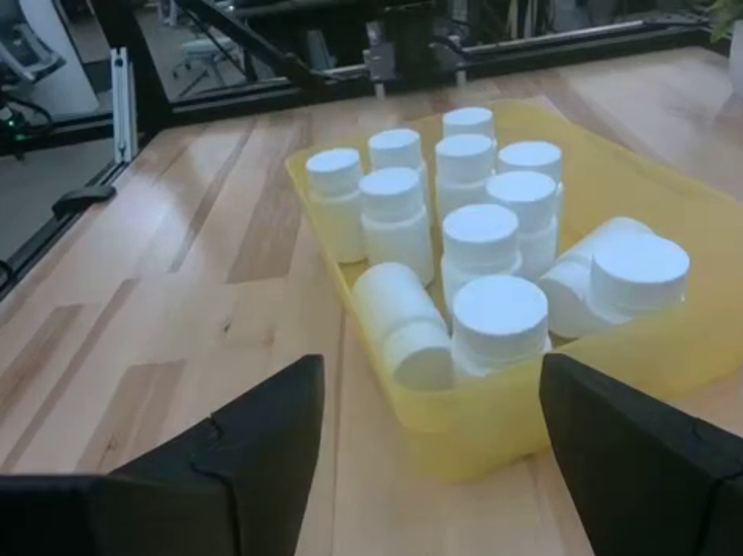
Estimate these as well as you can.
**How far forward along the approach axis does the cap at (332, 165) sit relative to the gripper's fingertips, in centimeters? Number only.**
23.7

**To point the jaws dead-on at the yellow basket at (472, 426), how much should they move horizontally and vertically in the gripper's own frame, in centimeters?**
right by 2.1, down by 6.1

**Is the separation between the bottle at (395, 214) and the tool tip below 26 cm? Reply YES or NO.**
YES

**From the wrist camera view, is the cap at (332, 165) on the gripper's left side? Reply YES or NO.**
YES

